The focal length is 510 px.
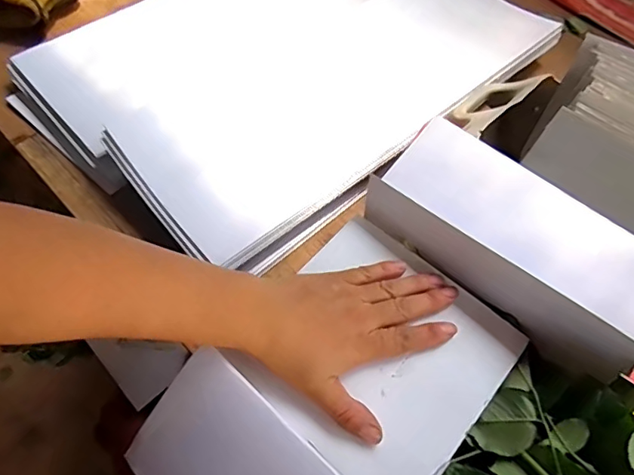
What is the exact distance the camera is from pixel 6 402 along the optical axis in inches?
49.61

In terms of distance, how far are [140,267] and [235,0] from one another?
547 millimetres

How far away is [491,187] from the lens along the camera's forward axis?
0.386 meters

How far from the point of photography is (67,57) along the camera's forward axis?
632 millimetres

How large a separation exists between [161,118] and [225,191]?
0.372 feet

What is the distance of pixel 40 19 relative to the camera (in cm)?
66.8

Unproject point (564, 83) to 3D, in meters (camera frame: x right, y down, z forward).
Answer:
(0.269, -0.169, 0.563)

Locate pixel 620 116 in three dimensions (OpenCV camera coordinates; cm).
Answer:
(27.6, -11.1, 47.4)

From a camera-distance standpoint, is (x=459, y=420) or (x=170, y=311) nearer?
(x=170, y=311)

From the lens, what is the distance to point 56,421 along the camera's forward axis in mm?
1228

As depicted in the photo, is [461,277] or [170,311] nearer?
[170,311]

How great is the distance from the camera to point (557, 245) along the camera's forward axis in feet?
1.214

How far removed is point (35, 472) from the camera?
46.00 inches

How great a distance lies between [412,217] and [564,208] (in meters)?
0.107

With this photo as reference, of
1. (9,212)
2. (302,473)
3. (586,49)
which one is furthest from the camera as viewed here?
(586,49)

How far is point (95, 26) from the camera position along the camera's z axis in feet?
2.197

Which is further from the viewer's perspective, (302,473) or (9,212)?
(302,473)

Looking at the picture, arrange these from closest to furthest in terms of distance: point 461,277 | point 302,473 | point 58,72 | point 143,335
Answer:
point 143,335 → point 302,473 → point 461,277 → point 58,72

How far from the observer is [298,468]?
12.71 inches

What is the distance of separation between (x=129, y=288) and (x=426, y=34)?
0.600 m

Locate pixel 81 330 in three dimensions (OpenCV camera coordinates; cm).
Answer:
(-12.3, 4.8, 26.0)

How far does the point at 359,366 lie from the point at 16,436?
1.231 meters

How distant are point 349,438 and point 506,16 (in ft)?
2.077
